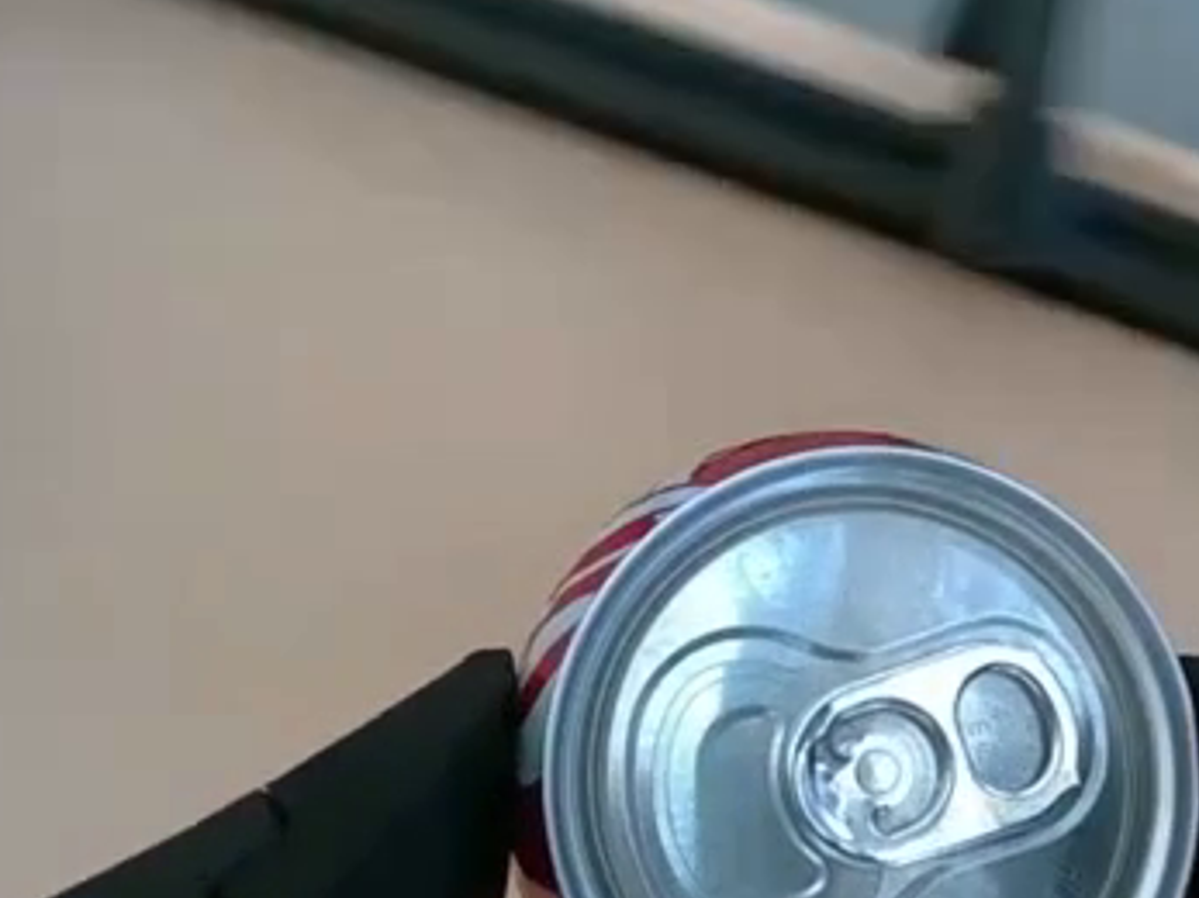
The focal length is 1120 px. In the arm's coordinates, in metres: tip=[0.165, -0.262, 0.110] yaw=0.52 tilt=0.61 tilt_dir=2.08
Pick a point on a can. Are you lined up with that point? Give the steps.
Can: at (855, 768)
Going straight down, the gripper lands at: (845, 702)
Error right in the image ≈ 0.000 m
Error up in the image ≈ -0.007 m
Image right, in the arm's axes = (cos(yaw), sin(yaw)) = (cos(0.52), sin(0.52)) = (0.868, 0.497)
Image up, in the arm's axes = (-sin(yaw), cos(yaw)) = (-0.497, 0.868)
Move = error right × image right + error up × image up = 0.000 × (0.868, 0.497) + (-0.007) × (-0.497, 0.868) = (0.003, -0.006) m
Target = tip + move = (0.165, -0.262) + (0.003, -0.006) = (0.168, -0.268) m
Length of the move = √(0.003² + (-0.006)²) = 0.007 m
Lined up (within 0.02 m)? 0.007 < 0.02, so yes
